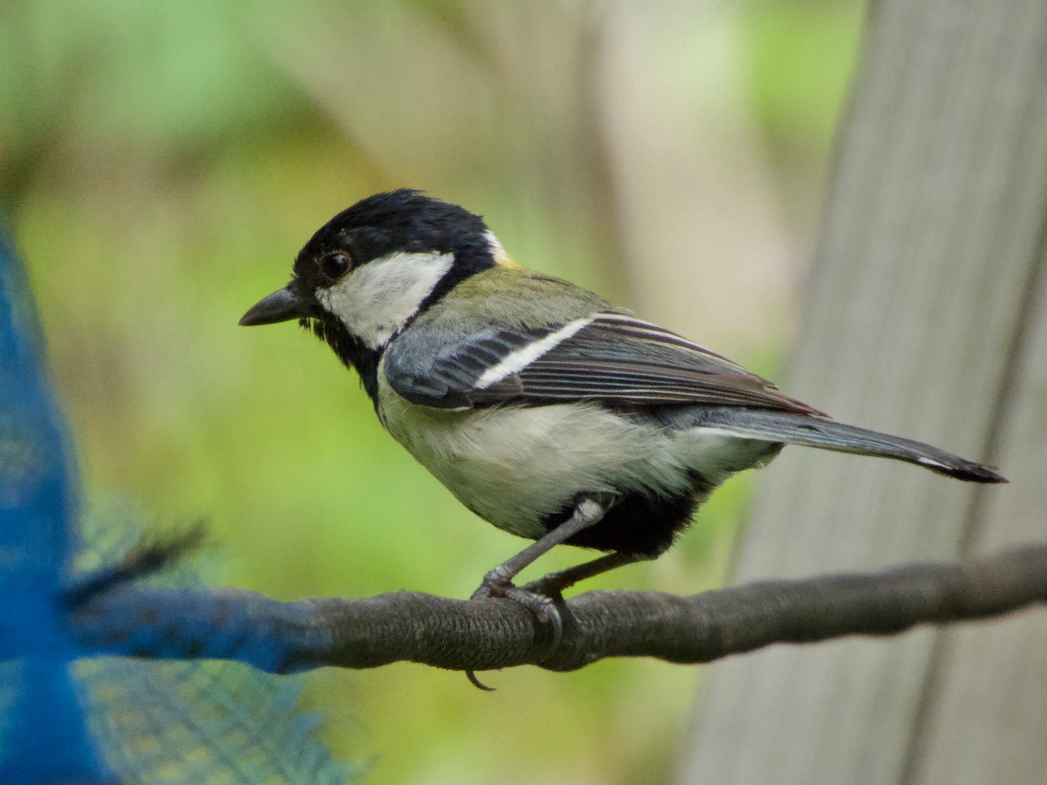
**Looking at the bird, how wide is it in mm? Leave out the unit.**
53

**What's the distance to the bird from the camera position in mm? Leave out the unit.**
248

